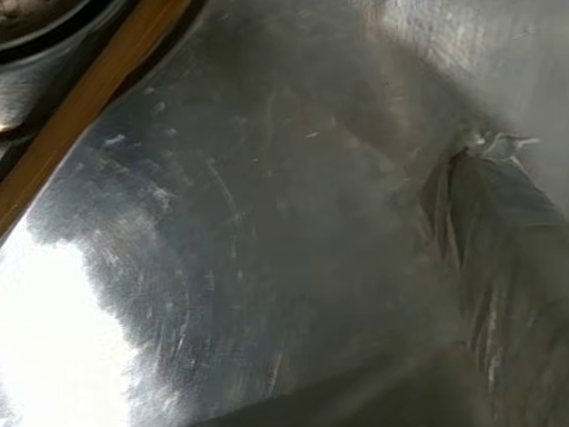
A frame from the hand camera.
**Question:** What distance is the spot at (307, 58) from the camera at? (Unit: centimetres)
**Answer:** 17.8 centimetres

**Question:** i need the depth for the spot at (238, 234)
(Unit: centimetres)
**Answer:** 18.5 centimetres

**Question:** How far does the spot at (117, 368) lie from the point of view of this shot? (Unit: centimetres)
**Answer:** 18.5 centimetres

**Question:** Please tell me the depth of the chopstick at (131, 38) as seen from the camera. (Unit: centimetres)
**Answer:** 15.8 centimetres

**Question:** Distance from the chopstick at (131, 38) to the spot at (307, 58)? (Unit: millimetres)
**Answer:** 44 millimetres

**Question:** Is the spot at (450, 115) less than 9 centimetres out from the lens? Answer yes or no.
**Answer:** no

